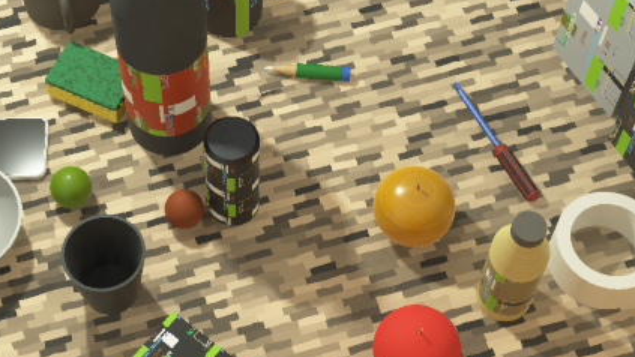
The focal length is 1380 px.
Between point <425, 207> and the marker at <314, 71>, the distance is 0.22 metres.
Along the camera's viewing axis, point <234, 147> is 1.27 metres out.
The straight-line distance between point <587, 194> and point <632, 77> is 0.13 metres.
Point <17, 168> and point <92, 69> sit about 0.13 metres from each other.
